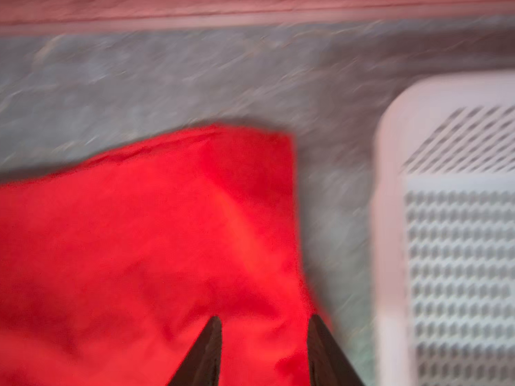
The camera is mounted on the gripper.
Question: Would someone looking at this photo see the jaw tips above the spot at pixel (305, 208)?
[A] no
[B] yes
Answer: A

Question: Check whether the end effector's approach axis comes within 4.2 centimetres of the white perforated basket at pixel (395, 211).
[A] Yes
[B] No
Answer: B

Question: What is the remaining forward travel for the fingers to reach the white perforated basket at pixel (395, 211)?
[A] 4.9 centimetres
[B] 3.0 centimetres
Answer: A

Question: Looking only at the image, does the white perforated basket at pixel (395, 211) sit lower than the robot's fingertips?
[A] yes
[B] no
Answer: B

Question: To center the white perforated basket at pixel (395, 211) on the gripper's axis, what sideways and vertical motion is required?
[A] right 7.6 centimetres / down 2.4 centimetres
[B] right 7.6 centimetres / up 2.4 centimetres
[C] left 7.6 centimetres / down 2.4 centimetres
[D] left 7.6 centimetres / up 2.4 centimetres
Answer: B

